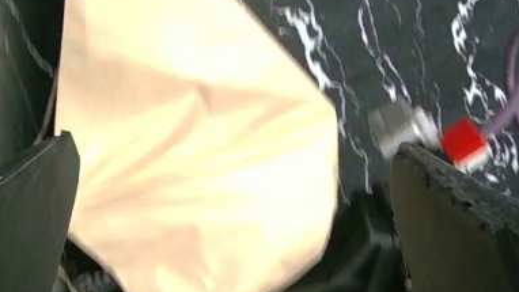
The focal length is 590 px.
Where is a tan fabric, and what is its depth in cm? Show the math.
Location: (199, 116)
Endpoints: (61, 57), (290, 57)
Apparent size = 290 - 61 = 229 px
True size ~ 10.6 cm
Distance = focal length * true size / apparent size = 590 * 10.6 / 229 = 27.3 cm
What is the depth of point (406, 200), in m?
0.13
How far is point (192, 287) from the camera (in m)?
0.28
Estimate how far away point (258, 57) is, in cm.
27.7
